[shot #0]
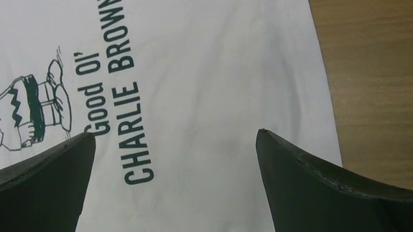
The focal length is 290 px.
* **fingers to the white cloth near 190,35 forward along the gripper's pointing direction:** 5.9 in
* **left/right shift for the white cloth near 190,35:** right by 0.5 in
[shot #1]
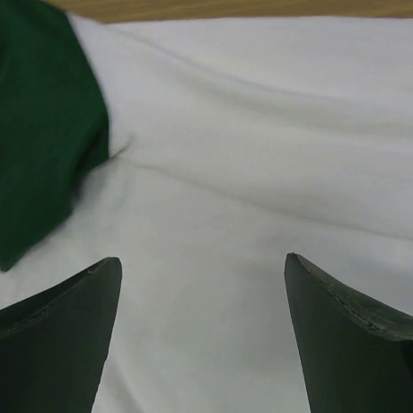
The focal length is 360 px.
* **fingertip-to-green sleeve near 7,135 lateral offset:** left by 6.4 in
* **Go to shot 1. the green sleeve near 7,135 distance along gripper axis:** 6.1 in
